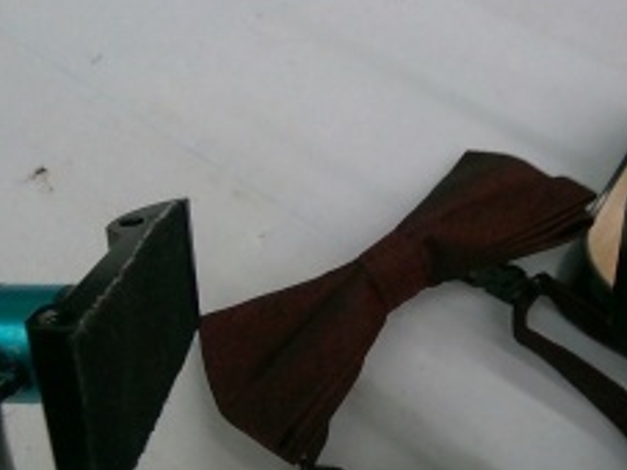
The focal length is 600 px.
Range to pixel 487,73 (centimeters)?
Its depth is about 23.3 cm.
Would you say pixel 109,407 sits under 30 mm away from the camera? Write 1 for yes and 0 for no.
0
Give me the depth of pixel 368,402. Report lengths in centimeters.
17.7 cm, roughly.
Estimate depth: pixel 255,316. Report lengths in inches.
6.9 in, roughly.
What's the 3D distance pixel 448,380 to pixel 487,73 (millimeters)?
Roughly 124 mm in a straight line.
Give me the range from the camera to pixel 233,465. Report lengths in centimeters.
The camera is 17.1 cm from pixel 233,465.
